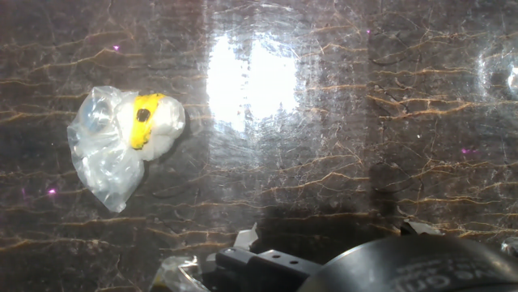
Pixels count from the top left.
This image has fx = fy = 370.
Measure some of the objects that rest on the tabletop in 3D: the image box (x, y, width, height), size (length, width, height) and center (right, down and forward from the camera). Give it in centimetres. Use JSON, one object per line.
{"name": "clear plastic bag", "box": [67, 86, 118, 126], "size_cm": [13.9, 9.9, 6.3], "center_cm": [-15.0, -0.9, 39.5]}

